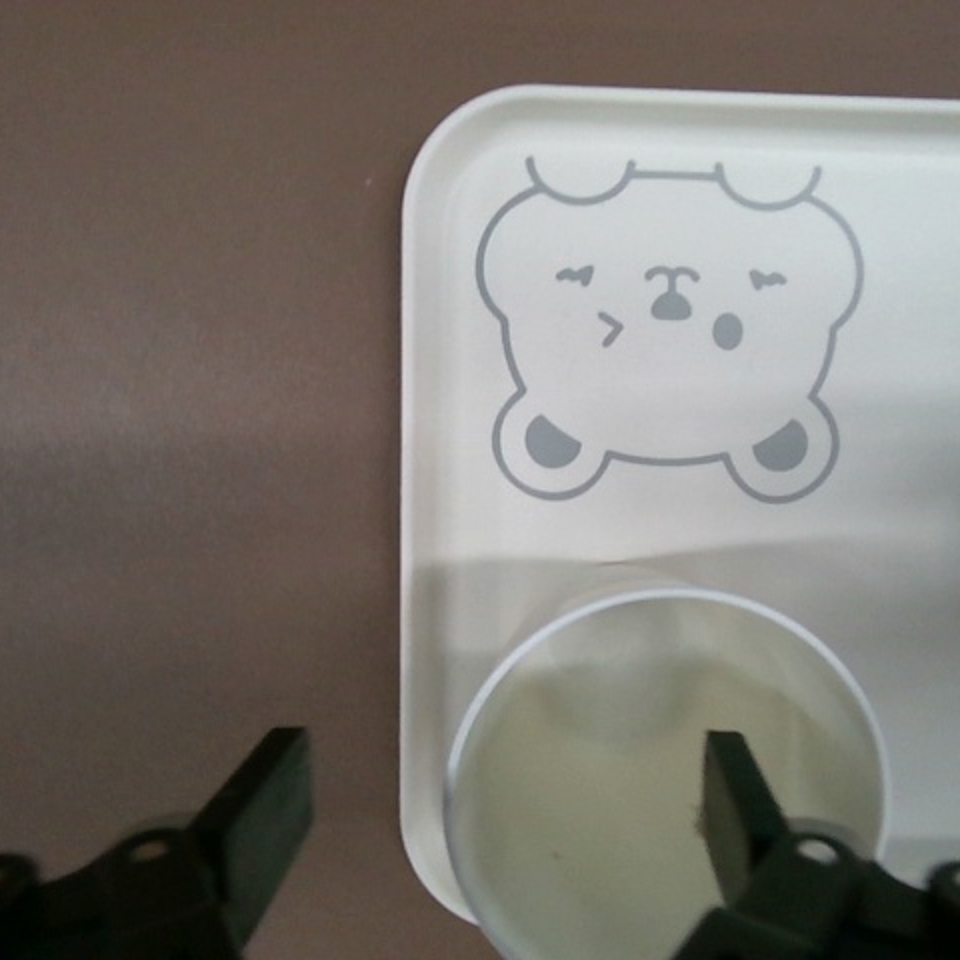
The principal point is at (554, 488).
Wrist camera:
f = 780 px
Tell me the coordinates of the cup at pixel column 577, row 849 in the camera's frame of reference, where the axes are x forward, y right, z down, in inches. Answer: (6.6, 0.2, 3.1)
